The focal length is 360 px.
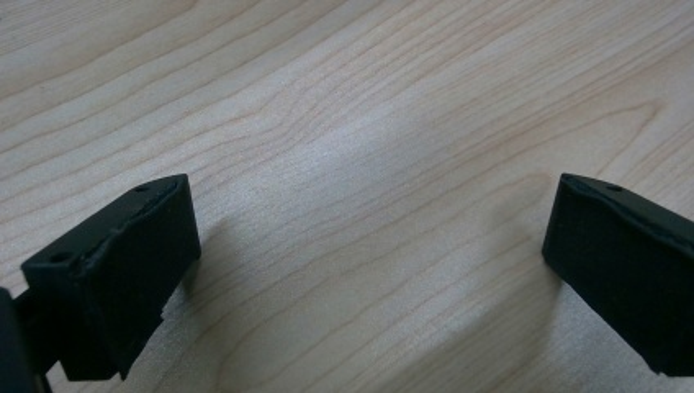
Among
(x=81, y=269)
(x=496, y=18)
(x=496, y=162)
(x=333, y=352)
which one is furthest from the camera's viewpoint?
(x=496, y=18)

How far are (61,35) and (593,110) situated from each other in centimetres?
18.4

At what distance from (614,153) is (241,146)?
11.6 cm

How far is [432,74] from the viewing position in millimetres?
120

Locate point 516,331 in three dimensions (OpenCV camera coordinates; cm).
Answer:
(4.3, 3.4, 9.0)

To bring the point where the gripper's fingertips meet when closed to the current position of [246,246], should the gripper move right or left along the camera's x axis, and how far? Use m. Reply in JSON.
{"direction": "left", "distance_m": 0.038}

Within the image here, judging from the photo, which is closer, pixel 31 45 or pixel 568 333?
pixel 568 333

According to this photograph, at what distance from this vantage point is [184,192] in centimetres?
7.9

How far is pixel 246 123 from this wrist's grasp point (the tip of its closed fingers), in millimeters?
49

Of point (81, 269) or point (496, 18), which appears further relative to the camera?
point (496, 18)

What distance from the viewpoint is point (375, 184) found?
0.105 metres

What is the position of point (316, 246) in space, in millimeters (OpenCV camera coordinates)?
(-8, 14, 98)

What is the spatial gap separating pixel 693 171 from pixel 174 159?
0.158m

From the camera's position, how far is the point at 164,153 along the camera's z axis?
10.8cm

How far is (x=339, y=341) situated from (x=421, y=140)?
2.49 inches

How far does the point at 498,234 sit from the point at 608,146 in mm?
49

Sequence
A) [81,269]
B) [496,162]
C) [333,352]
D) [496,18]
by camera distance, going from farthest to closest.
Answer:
1. [496,18]
2. [496,162]
3. [333,352]
4. [81,269]

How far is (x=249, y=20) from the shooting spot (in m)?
0.128

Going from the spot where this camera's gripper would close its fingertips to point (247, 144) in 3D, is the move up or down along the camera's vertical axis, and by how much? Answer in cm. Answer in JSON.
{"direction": "up", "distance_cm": 1.8}

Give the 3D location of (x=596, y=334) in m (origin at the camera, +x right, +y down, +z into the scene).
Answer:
(0.063, 0.035, 0.089)

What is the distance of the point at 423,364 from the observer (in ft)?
0.284

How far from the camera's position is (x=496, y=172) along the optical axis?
10.7cm

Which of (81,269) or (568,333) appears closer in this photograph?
(81,269)

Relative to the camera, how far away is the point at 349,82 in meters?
0.118

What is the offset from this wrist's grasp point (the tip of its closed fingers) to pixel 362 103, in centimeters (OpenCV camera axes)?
(-0.5, -3.2, 0.4)

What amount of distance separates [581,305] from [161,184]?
0.108 m

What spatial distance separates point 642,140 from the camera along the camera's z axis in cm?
11.2
